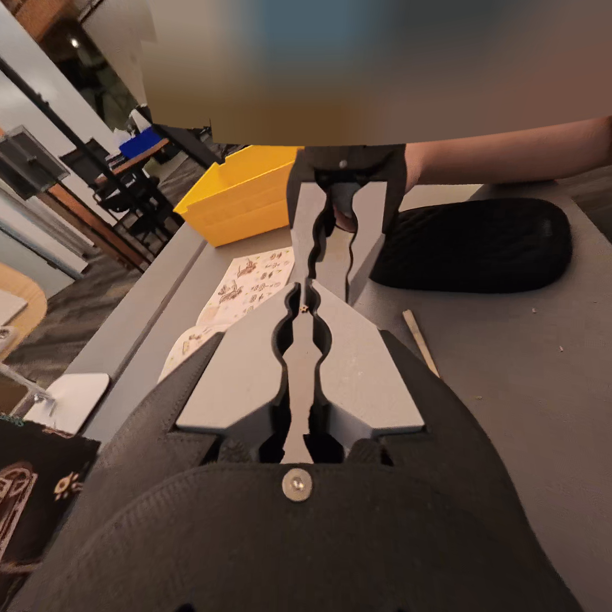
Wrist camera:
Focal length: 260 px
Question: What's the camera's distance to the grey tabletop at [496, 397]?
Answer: Approx. 0.185 m.

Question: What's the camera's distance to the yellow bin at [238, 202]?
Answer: Approx. 0.447 m.

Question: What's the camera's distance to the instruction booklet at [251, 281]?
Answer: Approx. 0.408 m.

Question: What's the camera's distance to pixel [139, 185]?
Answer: Approx. 2.132 m.

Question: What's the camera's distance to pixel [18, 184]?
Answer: Approx. 1.720 m.

